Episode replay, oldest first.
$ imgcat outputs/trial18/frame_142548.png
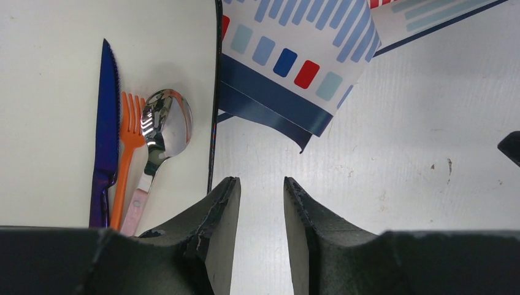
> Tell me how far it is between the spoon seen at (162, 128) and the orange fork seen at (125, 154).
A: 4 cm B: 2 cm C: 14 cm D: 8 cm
A
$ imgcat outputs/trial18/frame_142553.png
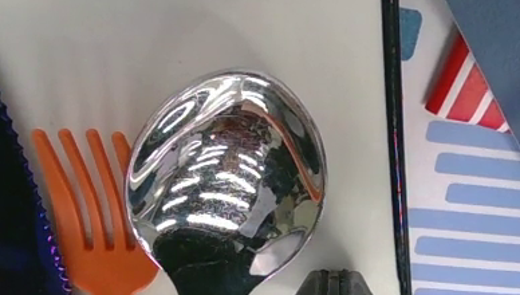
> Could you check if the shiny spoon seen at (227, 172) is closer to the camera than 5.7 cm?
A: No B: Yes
A
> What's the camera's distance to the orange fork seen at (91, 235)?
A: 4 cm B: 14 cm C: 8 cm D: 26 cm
B
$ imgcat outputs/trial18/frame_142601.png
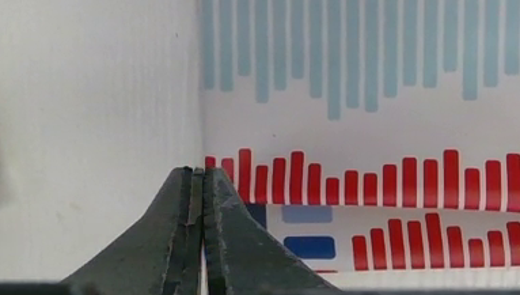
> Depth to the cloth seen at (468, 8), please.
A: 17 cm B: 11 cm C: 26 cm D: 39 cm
C
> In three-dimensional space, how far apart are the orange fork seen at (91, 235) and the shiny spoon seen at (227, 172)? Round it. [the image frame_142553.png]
4 cm
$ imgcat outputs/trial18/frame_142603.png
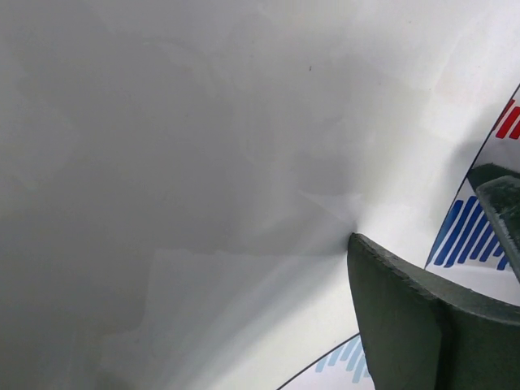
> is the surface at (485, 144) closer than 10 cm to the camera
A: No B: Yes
A
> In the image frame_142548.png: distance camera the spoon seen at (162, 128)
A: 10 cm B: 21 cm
B
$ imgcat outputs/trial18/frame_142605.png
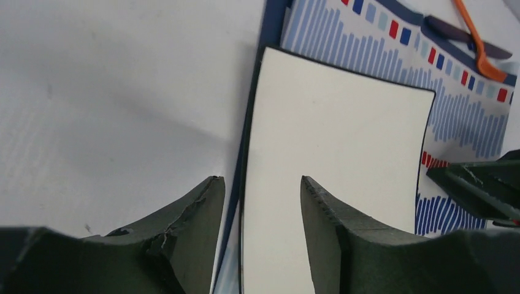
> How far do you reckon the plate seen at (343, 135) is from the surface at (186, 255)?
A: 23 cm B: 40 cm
A
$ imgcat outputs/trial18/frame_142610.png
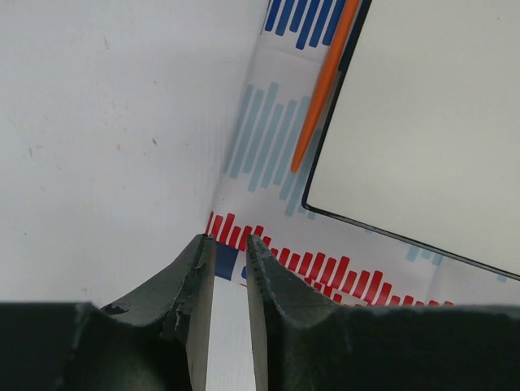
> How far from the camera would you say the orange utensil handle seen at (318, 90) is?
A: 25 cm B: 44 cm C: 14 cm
A
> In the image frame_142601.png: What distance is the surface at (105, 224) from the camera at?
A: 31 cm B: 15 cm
A
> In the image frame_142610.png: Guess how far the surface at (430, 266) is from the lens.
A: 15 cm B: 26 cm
B
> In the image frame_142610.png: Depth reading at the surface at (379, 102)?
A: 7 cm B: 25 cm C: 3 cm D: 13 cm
B
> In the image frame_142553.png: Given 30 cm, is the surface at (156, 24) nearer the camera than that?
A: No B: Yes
B
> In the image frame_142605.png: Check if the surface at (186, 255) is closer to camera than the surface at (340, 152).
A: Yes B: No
A
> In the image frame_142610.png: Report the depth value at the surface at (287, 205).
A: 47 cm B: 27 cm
B
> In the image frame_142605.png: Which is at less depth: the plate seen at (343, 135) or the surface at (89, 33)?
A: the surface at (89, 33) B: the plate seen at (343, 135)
A
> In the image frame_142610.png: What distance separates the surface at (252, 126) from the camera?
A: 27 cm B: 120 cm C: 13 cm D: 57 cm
A
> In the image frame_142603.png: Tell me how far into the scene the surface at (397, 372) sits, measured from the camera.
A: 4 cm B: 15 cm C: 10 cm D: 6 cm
C
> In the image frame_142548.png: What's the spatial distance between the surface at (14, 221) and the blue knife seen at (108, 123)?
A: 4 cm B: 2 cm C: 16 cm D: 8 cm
C
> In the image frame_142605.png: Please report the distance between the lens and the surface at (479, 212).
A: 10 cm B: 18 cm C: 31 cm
C
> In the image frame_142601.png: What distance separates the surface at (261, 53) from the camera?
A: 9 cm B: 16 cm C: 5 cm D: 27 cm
D
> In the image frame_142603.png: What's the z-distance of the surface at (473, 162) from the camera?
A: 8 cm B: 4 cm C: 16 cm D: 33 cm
C
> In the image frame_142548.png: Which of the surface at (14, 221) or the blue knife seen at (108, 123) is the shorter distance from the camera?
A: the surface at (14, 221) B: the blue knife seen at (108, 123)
B
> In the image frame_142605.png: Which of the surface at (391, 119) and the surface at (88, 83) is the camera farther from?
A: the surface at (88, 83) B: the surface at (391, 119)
B
